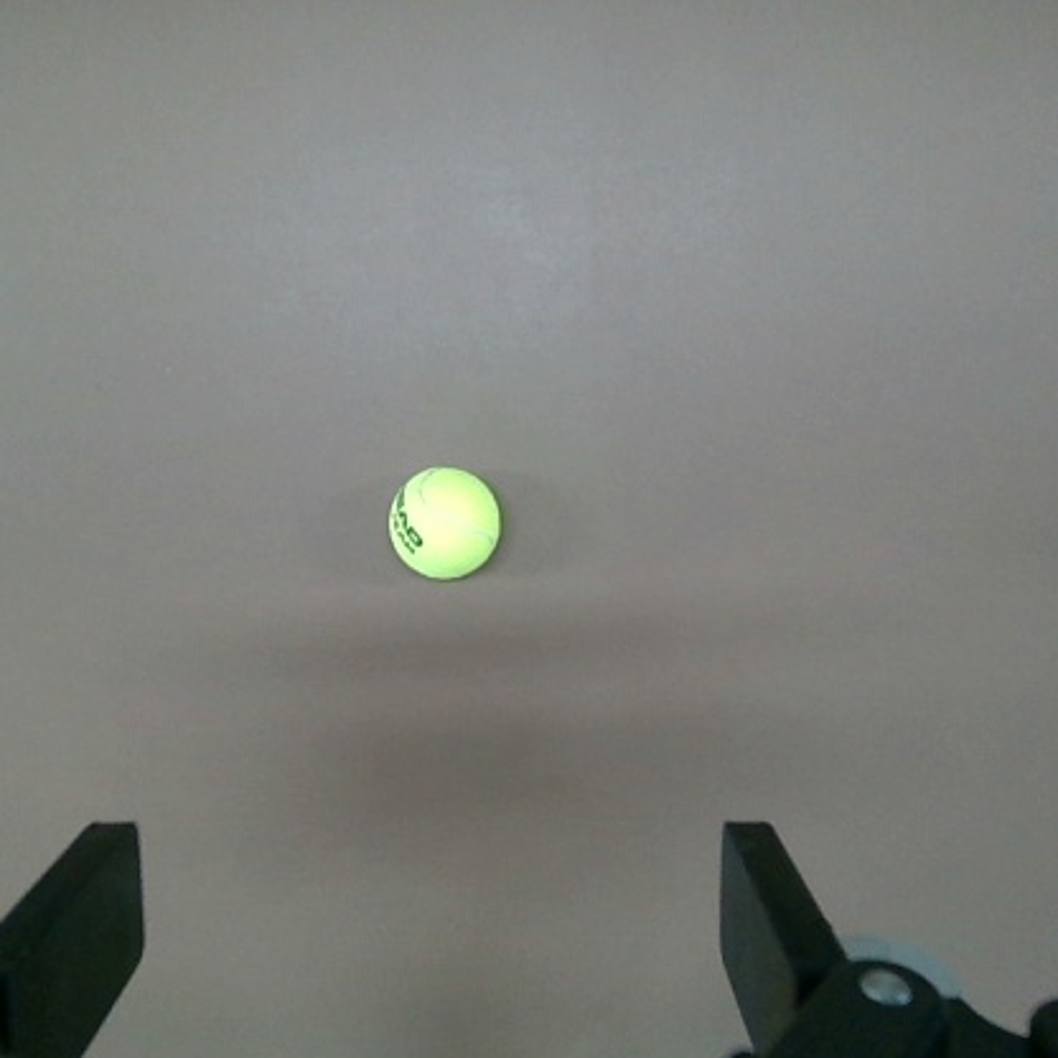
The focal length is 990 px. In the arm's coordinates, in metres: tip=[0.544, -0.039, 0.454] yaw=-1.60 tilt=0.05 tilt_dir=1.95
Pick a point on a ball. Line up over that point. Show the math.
Ball: pixel (441, 525)
Where the gripper would land: (513, 486)
Error right in the image: about -0.041 m
Error up in the image: about -0.014 m
Image right, in the arm's axes = (cos(yaw), sin(yaw)) = (cos(-1.60), sin(-1.60)) = (-0.029, -1.000)
Image up, in the arm's axes = (-sin(yaw), cos(yaw)) = (1.000, -0.029)
Move = error right * image right + error up * image up = -0.041 * (-0.029, -1.000) + (-0.014) * (1.000, -0.029) = (-0.013, 0.041) m
Target = tip + move = (0.544, -0.039) + (-0.013, 0.041) = (0.531, 0.002) m
Length of the move = sqrt((-0.013)^2 + 0.041^2) = 0.043 m
Already lined up (within 0.02 m)? 0.043 >= 0.02, so no
